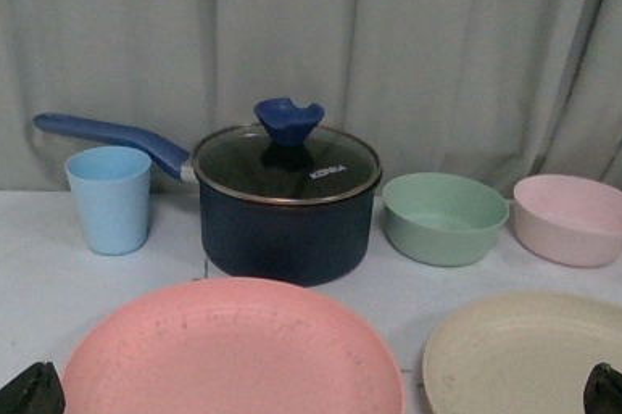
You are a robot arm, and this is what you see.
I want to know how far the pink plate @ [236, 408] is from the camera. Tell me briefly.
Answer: About 44.5 cm.
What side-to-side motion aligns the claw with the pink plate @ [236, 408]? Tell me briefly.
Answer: From here, 1.9 cm to the left.
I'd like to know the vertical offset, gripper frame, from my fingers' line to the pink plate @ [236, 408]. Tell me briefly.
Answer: 25.8 cm down in the wrist view.
